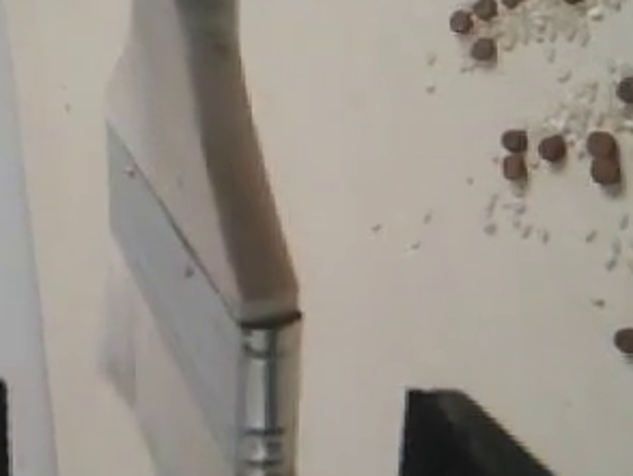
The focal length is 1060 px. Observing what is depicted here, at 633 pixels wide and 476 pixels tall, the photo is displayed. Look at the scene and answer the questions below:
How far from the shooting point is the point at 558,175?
0.323 m

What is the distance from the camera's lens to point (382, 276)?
380mm

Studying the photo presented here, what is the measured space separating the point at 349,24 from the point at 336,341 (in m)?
0.117

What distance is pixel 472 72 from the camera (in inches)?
13.64

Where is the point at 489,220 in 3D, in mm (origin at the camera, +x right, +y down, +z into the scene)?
(54, -6, 343)

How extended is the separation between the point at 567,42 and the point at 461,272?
0.265ft

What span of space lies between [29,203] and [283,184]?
0.230 metres

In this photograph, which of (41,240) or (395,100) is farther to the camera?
(41,240)

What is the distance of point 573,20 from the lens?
318mm

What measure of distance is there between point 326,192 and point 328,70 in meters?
0.046

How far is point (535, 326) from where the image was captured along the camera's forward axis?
0.332m

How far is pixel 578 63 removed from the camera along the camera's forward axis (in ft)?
1.043

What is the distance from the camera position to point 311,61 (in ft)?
1.331

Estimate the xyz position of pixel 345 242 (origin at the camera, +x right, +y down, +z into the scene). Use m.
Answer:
(0.011, 0.001, 0.394)

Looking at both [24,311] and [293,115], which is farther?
[24,311]

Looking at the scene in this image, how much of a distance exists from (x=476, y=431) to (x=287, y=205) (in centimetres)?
31.2

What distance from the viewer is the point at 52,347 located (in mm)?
574

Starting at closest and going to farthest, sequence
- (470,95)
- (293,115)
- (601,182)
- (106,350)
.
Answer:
(601,182) < (470,95) < (293,115) < (106,350)

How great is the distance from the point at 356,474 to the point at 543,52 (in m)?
0.165

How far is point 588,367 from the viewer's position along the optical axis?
1.043 ft

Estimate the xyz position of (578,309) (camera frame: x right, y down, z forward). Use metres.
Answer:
(0.075, 0.020, 0.320)

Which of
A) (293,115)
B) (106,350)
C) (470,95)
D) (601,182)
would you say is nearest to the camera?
(601,182)

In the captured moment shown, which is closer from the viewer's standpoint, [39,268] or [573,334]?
[573,334]
